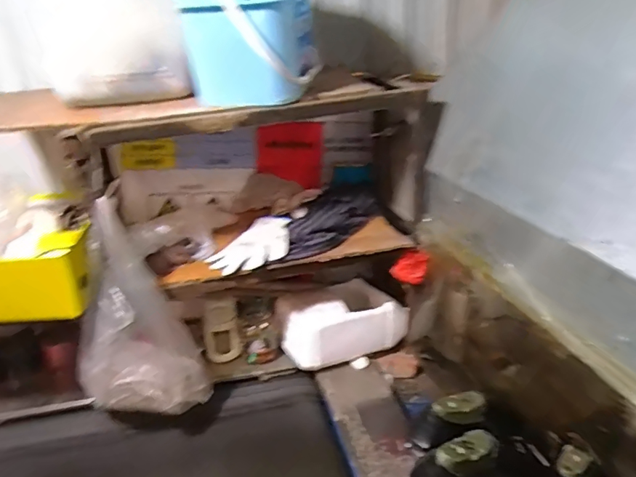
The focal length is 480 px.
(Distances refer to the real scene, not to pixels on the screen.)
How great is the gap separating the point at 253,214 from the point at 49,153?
43.0 cm

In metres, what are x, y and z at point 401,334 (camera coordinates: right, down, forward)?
(0.190, 0.218, 1.108)

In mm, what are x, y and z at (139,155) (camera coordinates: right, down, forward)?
(-401, -187, 1080)

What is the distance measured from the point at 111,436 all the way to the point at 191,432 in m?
0.155

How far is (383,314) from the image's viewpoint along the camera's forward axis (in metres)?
1.077

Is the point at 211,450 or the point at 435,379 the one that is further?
the point at 435,379

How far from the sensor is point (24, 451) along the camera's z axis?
91.2 centimetres

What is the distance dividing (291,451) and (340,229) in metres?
0.438

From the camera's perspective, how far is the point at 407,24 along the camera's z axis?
1109 millimetres

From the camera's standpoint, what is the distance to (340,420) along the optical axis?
2.974ft

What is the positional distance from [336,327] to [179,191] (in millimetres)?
459

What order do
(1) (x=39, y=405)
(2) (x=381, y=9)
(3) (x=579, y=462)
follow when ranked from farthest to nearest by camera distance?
(2) (x=381, y=9) → (1) (x=39, y=405) → (3) (x=579, y=462)

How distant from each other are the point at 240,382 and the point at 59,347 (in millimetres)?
410

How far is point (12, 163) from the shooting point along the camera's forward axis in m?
0.809

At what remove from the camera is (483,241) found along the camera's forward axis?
2.685 feet

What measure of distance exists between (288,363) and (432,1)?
0.871 meters

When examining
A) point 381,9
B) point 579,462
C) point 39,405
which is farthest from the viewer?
point 381,9

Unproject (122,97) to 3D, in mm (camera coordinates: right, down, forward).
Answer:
(-335, -240, 823)

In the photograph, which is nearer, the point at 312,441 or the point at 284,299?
the point at 312,441

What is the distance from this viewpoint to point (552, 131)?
26.70 inches

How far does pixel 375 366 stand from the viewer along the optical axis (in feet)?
3.603

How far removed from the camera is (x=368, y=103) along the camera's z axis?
33.50 inches

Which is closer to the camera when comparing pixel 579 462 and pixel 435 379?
pixel 579 462
